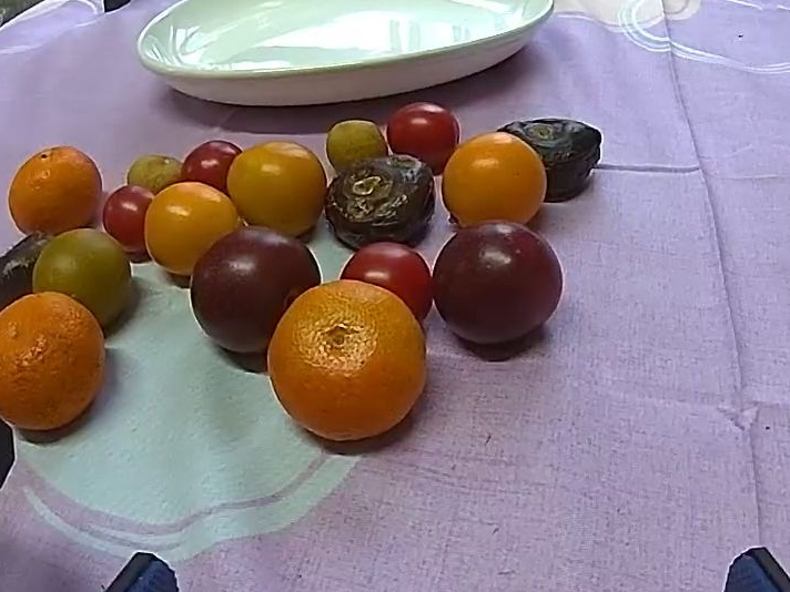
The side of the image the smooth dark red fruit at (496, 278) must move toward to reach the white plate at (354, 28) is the left.
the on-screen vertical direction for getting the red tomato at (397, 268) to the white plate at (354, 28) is up
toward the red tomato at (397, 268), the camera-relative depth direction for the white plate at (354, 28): closer
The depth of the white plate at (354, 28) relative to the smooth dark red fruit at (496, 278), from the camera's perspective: farther.
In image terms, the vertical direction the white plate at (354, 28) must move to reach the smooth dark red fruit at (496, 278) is down.
